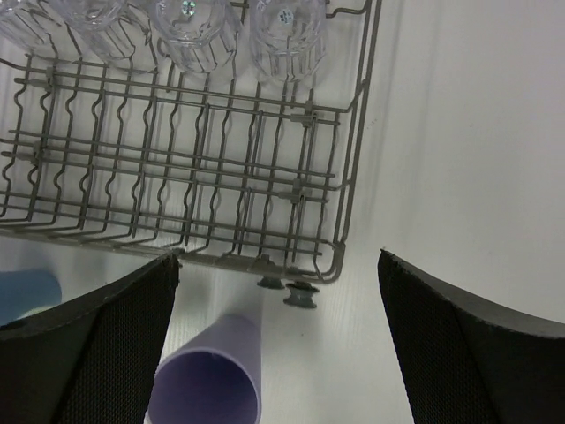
[request] Which edge of the blue cup located at 32,291, right or left as the camera sees it, should a person grab to hold it at the end nearest the gripper? Format: JSON
[reply] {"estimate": "right"}
[request] If the lilac-purple cup located at 208,382 and the blue cup located at 32,291 were packed in a box in reverse order from how the photo shows them, which side would the lilac-purple cup located at 208,382 be on, right or left? Format: JSON
[reply] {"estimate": "left"}
